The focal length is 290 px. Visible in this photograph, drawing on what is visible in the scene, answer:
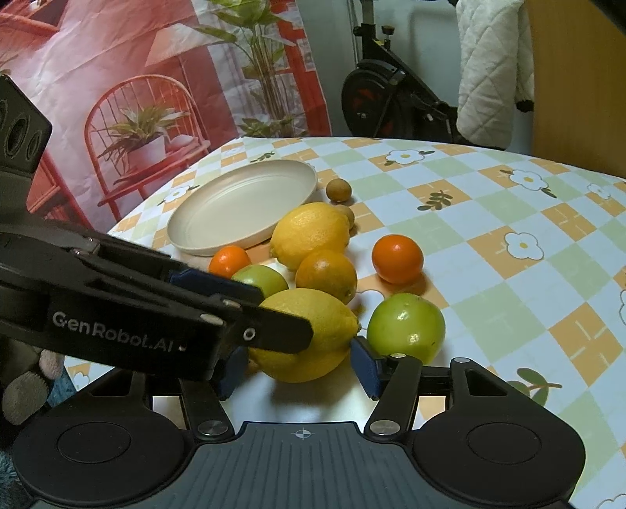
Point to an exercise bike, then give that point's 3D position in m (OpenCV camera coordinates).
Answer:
(384,98), at (0.347, -0.730, 1.020)

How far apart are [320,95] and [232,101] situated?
0.362 m

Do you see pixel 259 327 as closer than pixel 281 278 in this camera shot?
Yes

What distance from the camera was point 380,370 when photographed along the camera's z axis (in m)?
0.101

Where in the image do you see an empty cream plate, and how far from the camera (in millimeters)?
(243, 204), 368 millimeters

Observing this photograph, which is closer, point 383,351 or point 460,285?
point 383,351

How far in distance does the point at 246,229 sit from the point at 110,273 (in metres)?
0.242

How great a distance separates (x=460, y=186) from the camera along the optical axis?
29.0cm

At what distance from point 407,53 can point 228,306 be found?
152.1cm

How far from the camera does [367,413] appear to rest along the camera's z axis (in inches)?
6.05

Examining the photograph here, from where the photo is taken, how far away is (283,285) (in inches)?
8.16

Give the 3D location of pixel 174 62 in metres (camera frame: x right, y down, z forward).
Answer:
(-0.417, -0.704, 0.713)

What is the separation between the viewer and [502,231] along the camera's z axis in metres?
0.223

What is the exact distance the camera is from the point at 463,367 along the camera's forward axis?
0.081m

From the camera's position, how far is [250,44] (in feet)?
2.598

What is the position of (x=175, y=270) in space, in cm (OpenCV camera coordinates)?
(-7.1, -0.2, 15.6)

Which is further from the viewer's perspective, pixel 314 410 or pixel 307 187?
pixel 307 187

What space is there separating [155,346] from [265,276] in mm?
134

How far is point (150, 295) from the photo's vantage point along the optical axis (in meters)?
0.078
